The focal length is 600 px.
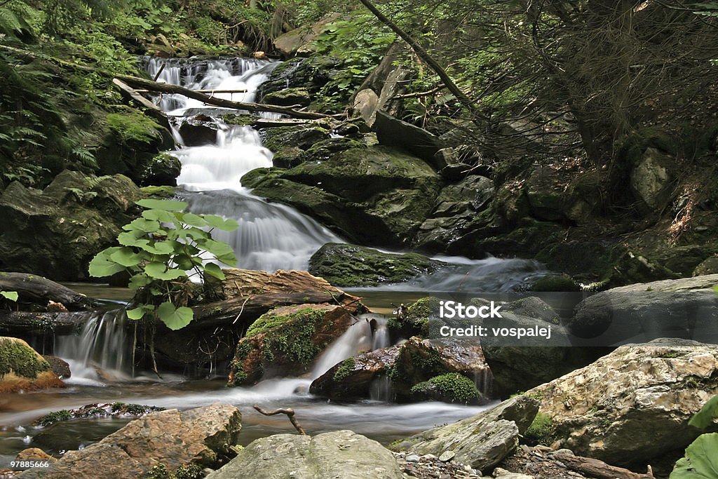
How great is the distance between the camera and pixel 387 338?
5836mm

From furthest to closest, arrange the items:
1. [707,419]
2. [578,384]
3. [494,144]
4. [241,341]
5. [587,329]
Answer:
[494,144], [241,341], [587,329], [578,384], [707,419]

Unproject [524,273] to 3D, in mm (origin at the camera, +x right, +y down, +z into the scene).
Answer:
(2505, 511, 9164)

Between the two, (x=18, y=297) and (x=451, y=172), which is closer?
(x=18, y=297)

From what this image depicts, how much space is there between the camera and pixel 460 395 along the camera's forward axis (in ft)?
15.8

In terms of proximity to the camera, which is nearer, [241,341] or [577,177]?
[241,341]

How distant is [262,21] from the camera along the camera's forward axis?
23328 mm

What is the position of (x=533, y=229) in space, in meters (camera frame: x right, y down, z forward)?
(2.84, -0.16, 9.85)

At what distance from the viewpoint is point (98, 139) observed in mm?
11727

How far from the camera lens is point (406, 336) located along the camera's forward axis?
578 centimetres

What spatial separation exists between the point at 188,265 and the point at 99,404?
150 cm

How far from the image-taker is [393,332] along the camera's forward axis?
5844mm

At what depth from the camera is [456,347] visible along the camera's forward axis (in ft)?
16.5

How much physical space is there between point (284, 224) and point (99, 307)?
15.8ft

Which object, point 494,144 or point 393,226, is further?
point 393,226

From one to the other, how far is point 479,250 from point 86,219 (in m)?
6.47

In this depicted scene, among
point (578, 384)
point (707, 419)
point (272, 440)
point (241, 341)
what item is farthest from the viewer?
point (241, 341)

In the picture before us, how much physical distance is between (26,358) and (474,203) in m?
8.16

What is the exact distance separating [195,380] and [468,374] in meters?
2.53

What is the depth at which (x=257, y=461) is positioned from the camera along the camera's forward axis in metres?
2.30

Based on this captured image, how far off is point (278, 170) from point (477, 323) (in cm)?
880

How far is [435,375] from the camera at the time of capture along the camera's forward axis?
4.98 meters

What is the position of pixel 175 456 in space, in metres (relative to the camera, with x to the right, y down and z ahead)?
(-0.83, 0.98, 2.74)
